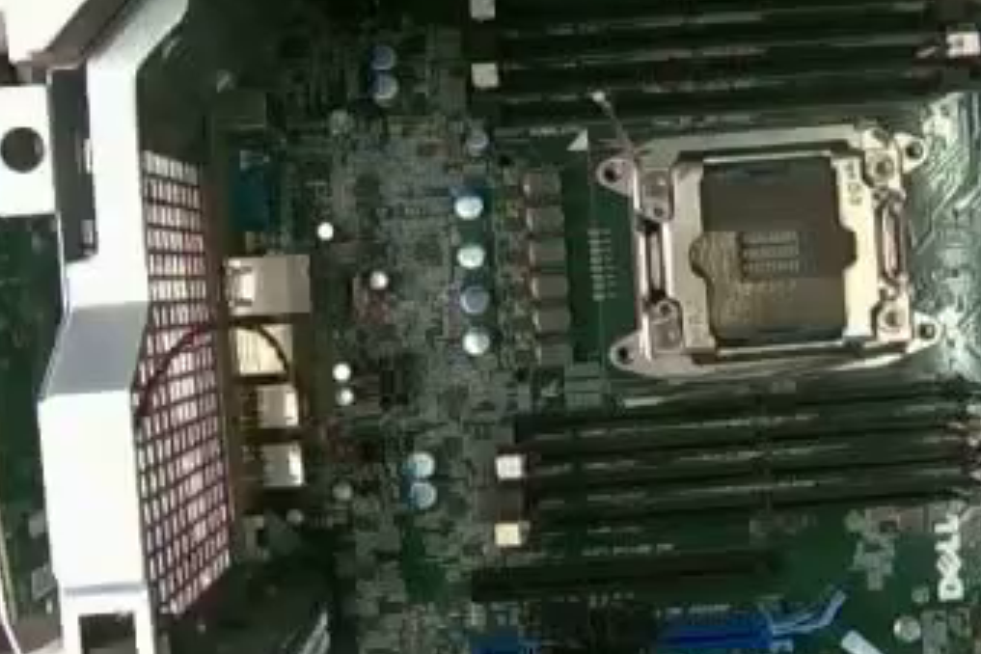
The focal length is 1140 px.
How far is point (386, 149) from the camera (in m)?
0.355
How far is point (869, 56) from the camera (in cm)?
35.3
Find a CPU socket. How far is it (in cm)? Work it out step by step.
Location: (768, 241)
Edge pixels: (634, 260), (903, 242)
Size in the image = sqrt((903 - 634)**2 + (260 - 242)**2) = 270 px
Real size ~ 8.4 cm
Depth = focal length * real size / size in the image = 1140 * 8.4 / 270 = 35.5 cm
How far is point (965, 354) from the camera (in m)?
0.357
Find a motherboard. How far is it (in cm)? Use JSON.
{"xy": [762, 322], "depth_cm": 35.3}
